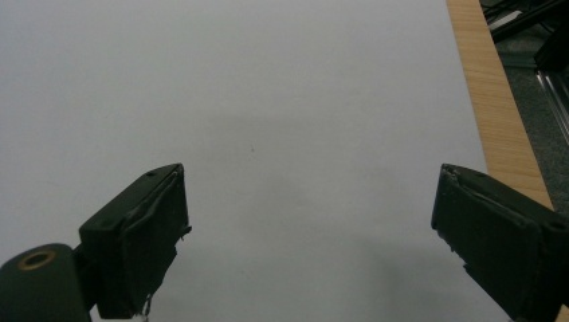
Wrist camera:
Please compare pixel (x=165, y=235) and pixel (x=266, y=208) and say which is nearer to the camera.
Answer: pixel (x=165, y=235)
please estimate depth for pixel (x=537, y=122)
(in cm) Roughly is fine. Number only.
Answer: 107
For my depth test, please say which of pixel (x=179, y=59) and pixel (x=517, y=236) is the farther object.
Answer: pixel (x=179, y=59)
